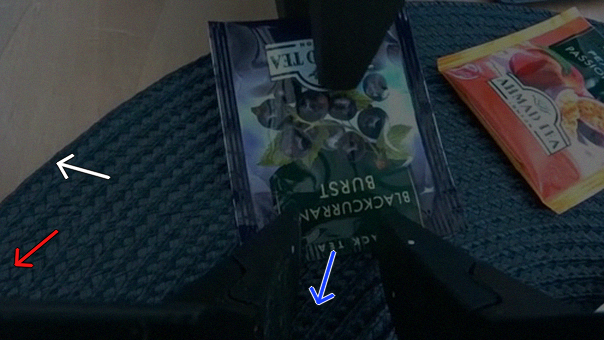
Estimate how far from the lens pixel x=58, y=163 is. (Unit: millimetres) 102 mm
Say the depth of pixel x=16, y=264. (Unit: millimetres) 90 mm
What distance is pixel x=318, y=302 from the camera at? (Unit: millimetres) 98 mm
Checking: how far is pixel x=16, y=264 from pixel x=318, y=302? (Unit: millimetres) 73 mm
